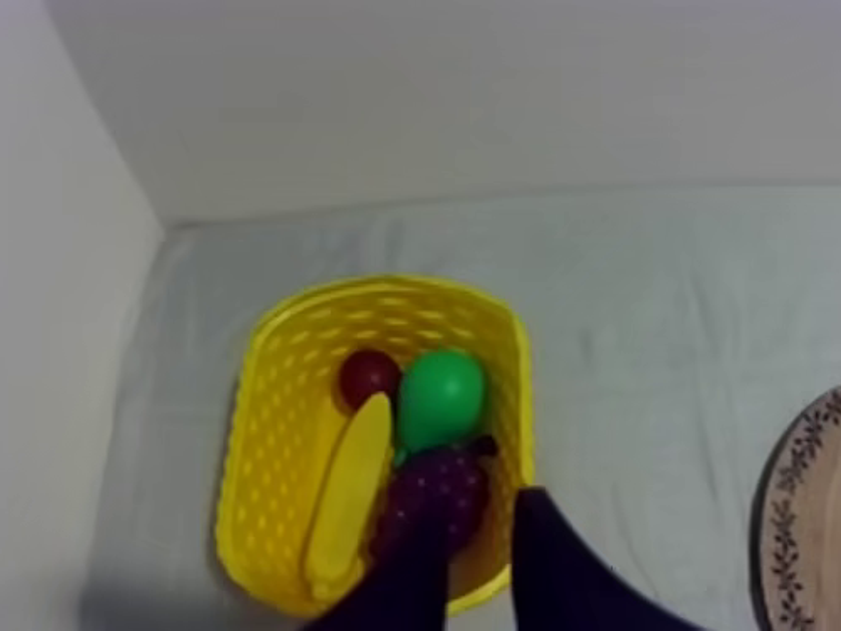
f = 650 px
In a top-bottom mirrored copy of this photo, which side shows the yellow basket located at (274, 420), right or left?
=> left
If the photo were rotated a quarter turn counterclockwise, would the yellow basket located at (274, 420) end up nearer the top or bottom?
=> bottom
